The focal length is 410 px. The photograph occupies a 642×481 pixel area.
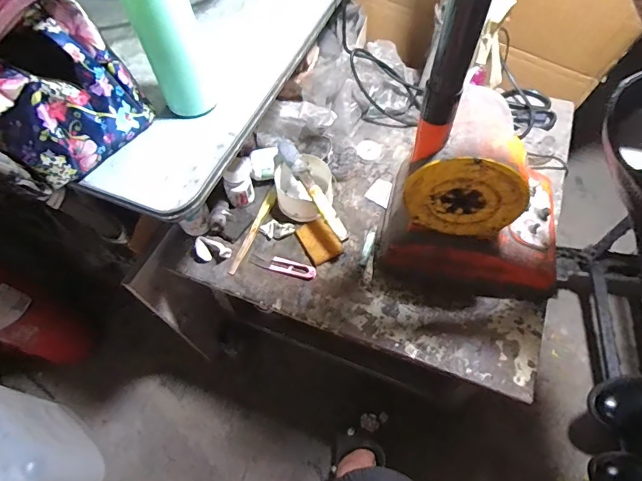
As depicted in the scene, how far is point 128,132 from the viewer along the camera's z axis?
477 millimetres

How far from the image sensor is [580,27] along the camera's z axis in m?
0.80

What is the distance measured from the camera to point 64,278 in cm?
76.7

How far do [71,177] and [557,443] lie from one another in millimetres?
978

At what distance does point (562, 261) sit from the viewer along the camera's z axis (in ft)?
2.91

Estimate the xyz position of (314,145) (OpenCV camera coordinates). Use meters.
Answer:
(-0.011, -0.166, 0.707)

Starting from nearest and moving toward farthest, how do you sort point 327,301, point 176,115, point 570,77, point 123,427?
point 176,115
point 327,301
point 570,77
point 123,427

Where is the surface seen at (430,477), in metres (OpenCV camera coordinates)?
(0.222, 0.481, 0.820)

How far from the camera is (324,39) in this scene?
76.8 centimetres

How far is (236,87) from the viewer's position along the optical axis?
1.671ft

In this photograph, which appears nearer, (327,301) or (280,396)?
(327,301)

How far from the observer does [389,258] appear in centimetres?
56.6

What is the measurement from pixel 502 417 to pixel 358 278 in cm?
52.5

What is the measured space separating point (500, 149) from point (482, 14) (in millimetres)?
139

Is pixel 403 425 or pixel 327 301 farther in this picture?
pixel 403 425

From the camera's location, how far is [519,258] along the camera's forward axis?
1.673 feet

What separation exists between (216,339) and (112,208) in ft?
1.38

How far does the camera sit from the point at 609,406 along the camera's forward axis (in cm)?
70.7

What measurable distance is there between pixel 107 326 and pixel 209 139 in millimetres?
602

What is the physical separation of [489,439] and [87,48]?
937 millimetres

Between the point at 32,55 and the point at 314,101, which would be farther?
the point at 314,101

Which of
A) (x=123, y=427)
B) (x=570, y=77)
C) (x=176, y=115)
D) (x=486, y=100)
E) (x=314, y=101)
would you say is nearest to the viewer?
(x=486, y=100)

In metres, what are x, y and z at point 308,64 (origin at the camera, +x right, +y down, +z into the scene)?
(-0.020, -0.285, 0.656)
